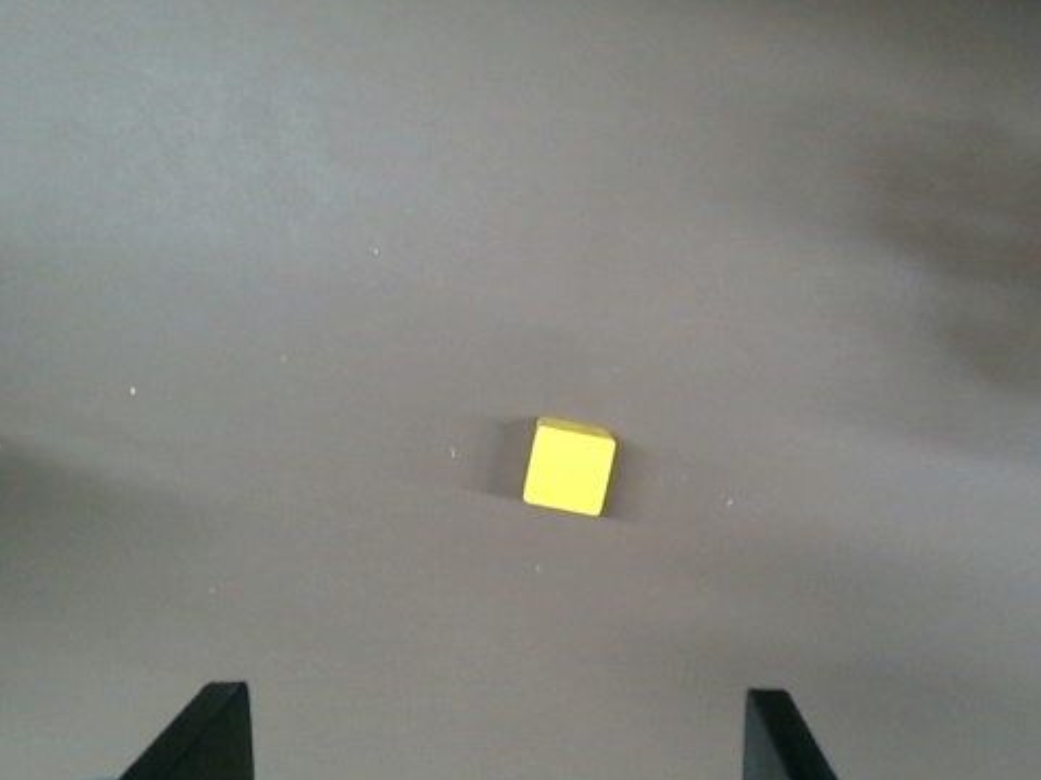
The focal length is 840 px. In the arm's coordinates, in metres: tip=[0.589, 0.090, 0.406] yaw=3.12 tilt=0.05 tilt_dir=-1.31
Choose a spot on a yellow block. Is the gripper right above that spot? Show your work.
Yellow block: pixel (572, 455)
Spot straight below the gripper: (546, 457)
Offset right in the picture: about 0.017 m
Offset up in the picture: about 0.001 m
Picture right, in the arm's axes = (cos(yaw), sin(yaw)) = (cos(3.12), sin(3.12)) = (-1.000, 0.022)
Picture up, in the arm's axes = (-sin(yaw), cos(yaw)) = (-0.022, -1.000)
Move = offset right * picture right + offset up * picture up = 0.017 * (-1.000, 0.022) + 0.001 * (-0.022, -1.000) = (-0.017, -0.001) m
Target = tip + move = (0.589, 0.090) + (-0.017, -0.001) = (0.572, 0.089) m
Length of the move = sqrt((-0.017)^2 + (-0.001)^2) = 0.017 m
Lined up (within 0.02 m)? 0.017 < 0.02, so yes
